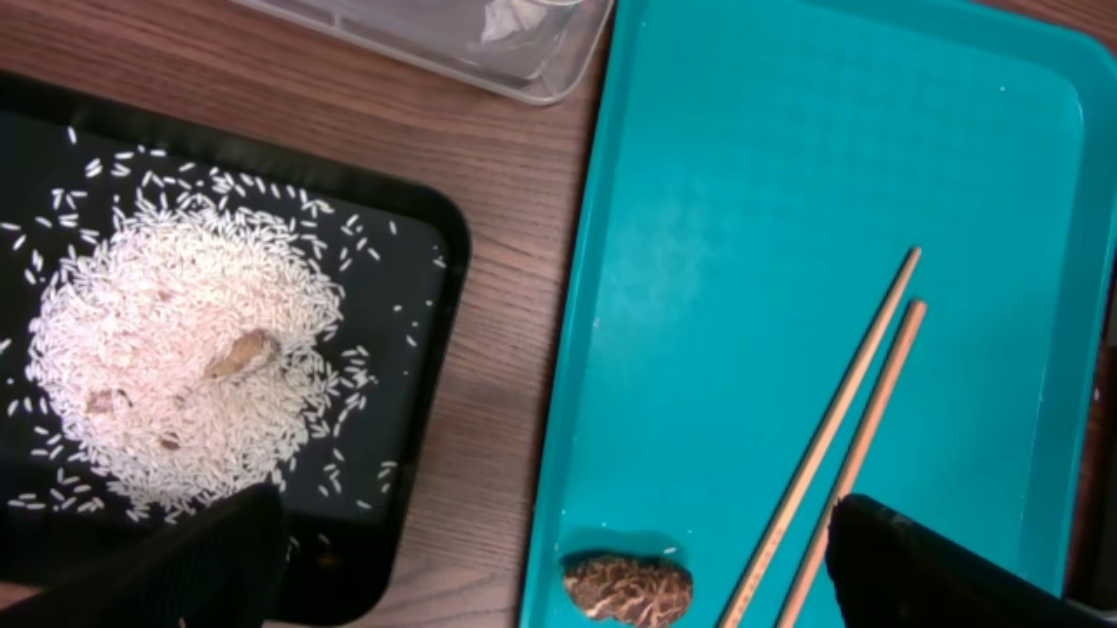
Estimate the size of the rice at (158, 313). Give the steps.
Actual size ≈ 13.0 cm
Opposite edges: (90, 234), (285, 462)
Size in the image = √((285 - 90)² + (462 - 234)²) = 300 px
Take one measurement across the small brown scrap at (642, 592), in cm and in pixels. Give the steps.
Actual size ≈ 6.2 cm
Opposite edges: (565, 586), (692, 596)
Size in the image = √((692 - 565)² + (596 - 586)²) = 127 px
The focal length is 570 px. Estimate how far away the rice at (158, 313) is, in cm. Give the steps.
Distance from the camera = focal length × actual size / size in the image = 570 × 13.0 / 300 = 24.7 cm
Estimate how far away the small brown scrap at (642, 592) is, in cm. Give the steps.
Distance from the camera = focal length × actual size / size in the image = 570 × 6.2 / 127 = 27.8 cm
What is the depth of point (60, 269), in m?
0.243
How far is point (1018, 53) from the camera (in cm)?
31.5
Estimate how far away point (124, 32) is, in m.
0.248
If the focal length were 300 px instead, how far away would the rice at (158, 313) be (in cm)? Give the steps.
Distance from the camera = focal length × actual size / size in the image = 300 × 13.0 / 300 = 13.0 cm
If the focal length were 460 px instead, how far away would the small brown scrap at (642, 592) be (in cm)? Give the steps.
Distance from the camera = focal length × actual size / size in the image = 460 × 6.2 / 127 = 22.5 cm
